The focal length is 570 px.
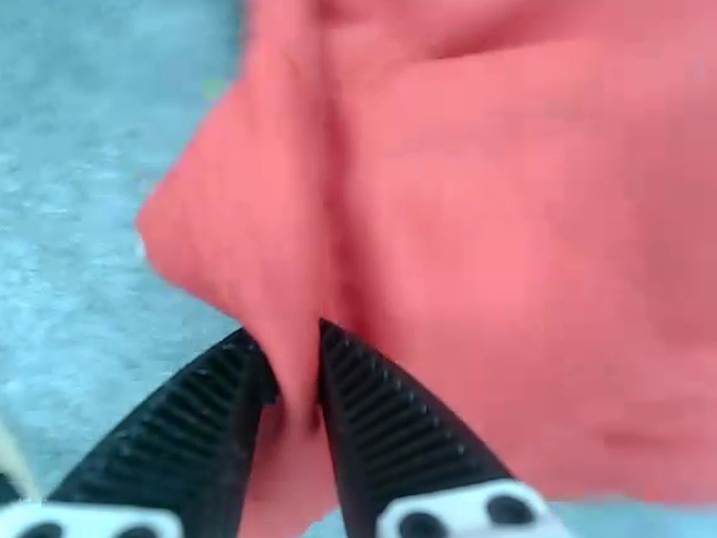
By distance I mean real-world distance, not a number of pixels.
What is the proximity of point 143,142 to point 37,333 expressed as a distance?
0.241ft

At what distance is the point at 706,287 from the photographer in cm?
16.1

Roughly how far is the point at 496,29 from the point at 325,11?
3.9 centimetres

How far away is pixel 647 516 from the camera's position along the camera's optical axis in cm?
22.4

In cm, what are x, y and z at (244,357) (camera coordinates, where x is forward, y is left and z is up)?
(11.5, 2.3, -1.8)

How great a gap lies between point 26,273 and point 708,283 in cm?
19.2

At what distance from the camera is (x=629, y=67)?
0.443 feet

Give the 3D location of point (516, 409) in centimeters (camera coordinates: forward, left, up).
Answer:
(17.3, -4.7, -4.2)

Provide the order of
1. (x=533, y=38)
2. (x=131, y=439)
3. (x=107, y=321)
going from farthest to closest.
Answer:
1. (x=107, y=321)
2. (x=533, y=38)
3. (x=131, y=439)

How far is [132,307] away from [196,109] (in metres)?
0.07

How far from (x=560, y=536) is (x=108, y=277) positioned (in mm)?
137

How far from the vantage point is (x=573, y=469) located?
0.607ft

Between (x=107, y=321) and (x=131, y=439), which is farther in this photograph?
(x=107, y=321)

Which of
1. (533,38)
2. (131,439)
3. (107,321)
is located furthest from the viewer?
(107,321)

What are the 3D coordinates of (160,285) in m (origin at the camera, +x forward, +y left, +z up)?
(0.166, 0.059, -0.005)

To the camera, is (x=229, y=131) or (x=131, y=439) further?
(x=229, y=131)

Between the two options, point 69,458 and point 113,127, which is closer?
point 113,127

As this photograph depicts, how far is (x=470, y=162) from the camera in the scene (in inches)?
5.62

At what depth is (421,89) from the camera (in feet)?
0.44

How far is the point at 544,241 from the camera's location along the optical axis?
0.15 m

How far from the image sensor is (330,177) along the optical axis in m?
0.14

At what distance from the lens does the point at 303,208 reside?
13.7cm

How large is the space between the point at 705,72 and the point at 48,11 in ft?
0.50
